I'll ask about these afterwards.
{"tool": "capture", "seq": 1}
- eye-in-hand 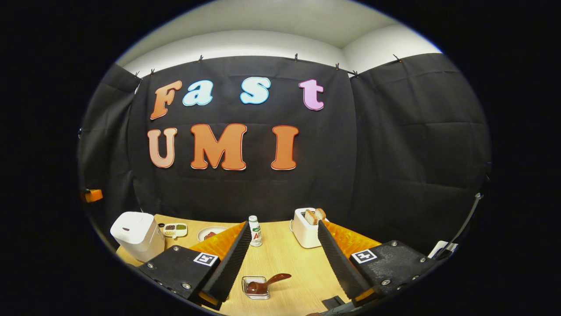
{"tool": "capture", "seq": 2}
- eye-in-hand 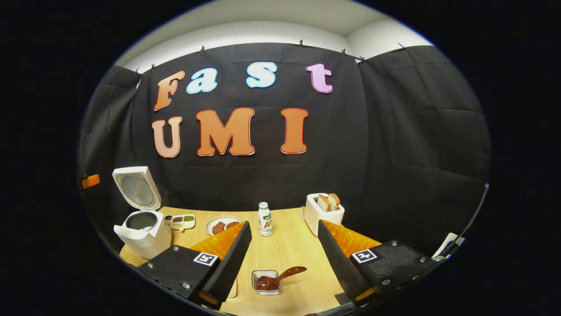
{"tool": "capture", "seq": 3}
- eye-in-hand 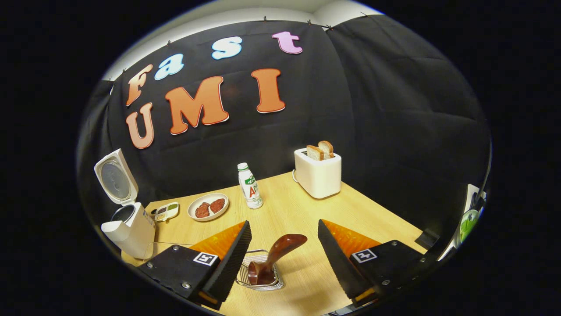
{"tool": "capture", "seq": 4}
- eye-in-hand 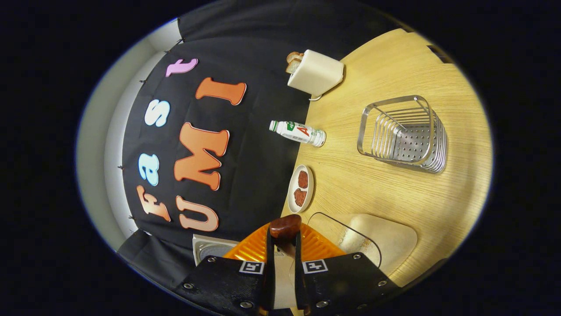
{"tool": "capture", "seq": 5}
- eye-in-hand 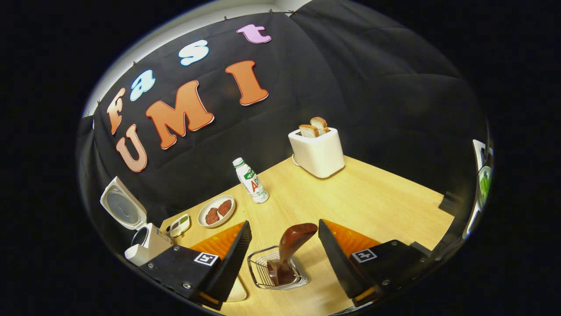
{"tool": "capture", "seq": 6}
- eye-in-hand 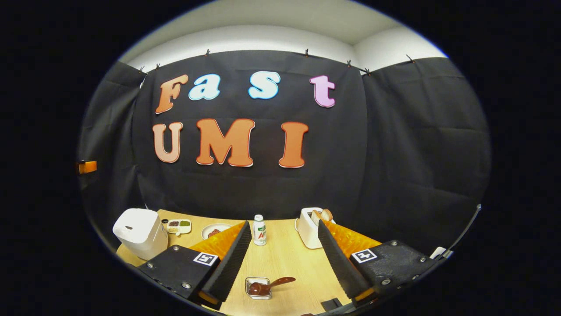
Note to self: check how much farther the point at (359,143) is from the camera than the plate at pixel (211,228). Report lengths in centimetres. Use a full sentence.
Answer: How much farther the point at (359,143) is than the plate at pixel (211,228) from the camera: 30.6 centimeters.
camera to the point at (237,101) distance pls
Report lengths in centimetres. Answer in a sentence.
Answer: The camera's distance to the point at (237,101) comes out to 77.0 centimeters.
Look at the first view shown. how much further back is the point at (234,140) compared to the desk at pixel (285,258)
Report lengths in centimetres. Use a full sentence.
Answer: Seen from the camera, the point at (234,140) lies further off than the desk at pixel (285,258) by about 36.0 centimeters.
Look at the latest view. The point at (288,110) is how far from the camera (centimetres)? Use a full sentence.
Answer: The z-distance from the camera to the point at (288,110) is 83.4 centimeters.
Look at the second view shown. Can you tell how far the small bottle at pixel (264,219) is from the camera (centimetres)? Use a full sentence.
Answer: The small bottle at pixel (264,219) appears at a camera distance of 53.3 centimeters.
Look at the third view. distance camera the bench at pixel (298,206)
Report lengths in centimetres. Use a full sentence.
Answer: The distance between the lens and the bench at pixel (298,206) is 45.5 centimeters.
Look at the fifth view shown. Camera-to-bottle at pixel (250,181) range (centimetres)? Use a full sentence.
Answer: From where the picture was taken, the bottle at pixel (250,181) is about 43.7 centimeters away.
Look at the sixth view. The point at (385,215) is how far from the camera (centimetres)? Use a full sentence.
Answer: From the lens, the point at (385,215) is about 66.7 centimeters away.
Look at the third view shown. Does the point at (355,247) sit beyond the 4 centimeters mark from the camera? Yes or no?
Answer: yes
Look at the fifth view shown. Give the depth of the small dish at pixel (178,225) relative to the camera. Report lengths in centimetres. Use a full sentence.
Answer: In camera coordinates, the small dish at pixel (178,225) has a depth of 50.7 centimeters.
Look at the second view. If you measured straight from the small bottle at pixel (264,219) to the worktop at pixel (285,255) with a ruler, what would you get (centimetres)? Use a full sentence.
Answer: distance from the small bottle at pixel (264,219) to the worktop at pixel (285,255) is roughly 18.9 centimeters
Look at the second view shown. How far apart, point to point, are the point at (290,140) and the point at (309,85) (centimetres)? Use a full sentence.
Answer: The Euclidean distance from the point at (290,140) to the point at (309,85) measures 45.7 centimeters.
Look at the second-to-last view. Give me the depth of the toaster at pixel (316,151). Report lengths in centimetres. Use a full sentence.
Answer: The estimated depth of the toaster at pixel (316,151) from the camera is 40.5 centimeters.
